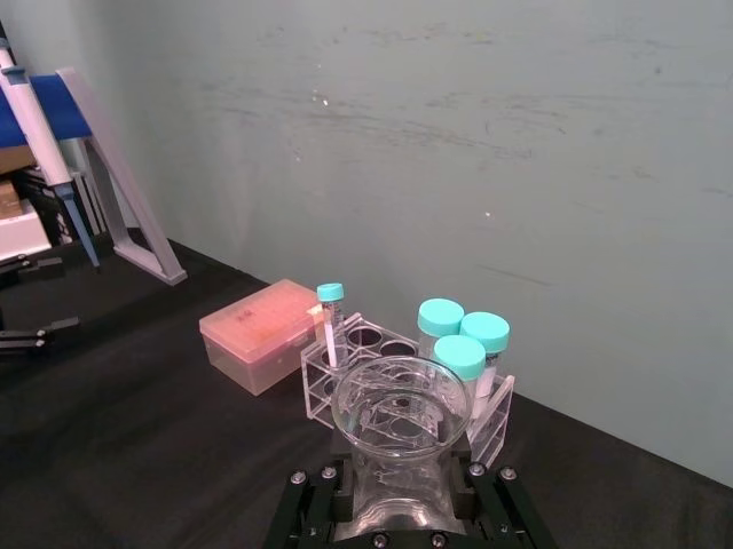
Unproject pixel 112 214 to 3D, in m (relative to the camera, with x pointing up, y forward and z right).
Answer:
(0.092, 0.678, -0.383)

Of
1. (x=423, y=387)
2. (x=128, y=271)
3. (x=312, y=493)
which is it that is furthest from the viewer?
(x=128, y=271)

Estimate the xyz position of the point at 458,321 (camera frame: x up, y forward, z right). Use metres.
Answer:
(-0.033, 0.321, 0.066)

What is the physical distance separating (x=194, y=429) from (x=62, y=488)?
10.3cm

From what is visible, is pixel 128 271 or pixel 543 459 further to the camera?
pixel 128 271

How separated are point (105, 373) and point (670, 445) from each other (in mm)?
744

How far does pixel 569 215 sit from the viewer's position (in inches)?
23.69

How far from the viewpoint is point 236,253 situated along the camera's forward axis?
1.18 metres

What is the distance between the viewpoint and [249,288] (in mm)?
606

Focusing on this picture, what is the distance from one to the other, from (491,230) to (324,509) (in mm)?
613

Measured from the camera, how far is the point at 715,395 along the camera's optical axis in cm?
57.8

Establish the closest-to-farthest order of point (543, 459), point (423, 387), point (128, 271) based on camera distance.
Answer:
point (423, 387) → point (543, 459) → point (128, 271)

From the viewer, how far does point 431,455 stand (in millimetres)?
133

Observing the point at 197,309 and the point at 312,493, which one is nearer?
the point at 312,493

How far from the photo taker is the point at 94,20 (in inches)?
45.74

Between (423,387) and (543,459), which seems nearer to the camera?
(423,387)

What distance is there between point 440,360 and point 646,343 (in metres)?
0.46

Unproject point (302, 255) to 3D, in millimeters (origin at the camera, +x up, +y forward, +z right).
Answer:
(44, 1001, -139)

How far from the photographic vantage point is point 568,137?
566 mm

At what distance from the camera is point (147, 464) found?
0.37 m

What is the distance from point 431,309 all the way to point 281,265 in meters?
0.78

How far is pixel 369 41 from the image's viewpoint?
68.6 centimetres

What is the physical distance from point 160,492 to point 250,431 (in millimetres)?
81
